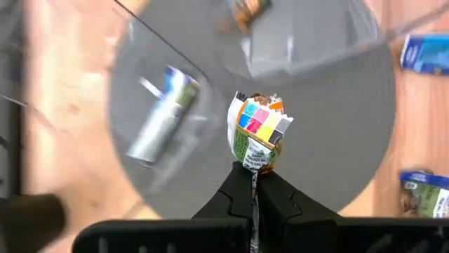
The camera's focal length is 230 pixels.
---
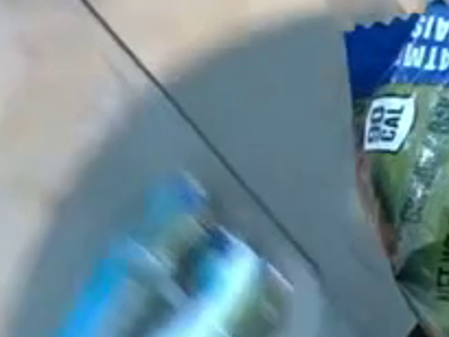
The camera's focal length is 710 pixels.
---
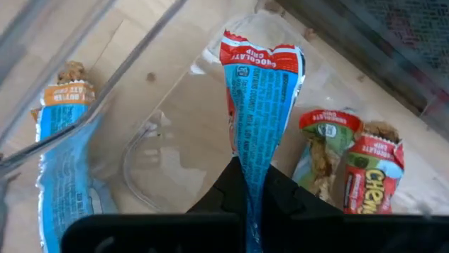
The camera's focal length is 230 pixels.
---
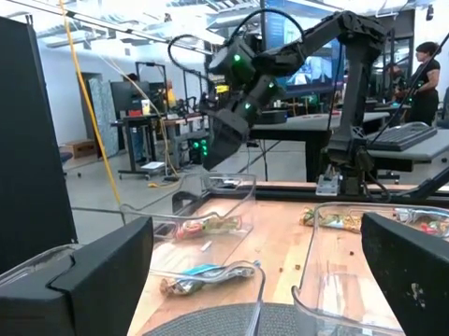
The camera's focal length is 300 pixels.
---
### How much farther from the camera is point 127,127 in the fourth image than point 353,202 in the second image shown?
3.382 meters

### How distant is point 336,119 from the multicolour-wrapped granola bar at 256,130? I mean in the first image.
~0.205 meters

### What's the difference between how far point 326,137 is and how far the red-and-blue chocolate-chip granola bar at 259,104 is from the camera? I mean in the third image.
~0.051 meters

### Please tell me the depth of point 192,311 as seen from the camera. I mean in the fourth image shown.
~0.385 meters

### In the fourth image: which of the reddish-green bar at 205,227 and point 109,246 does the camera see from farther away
the reddish-green bar at 205,227

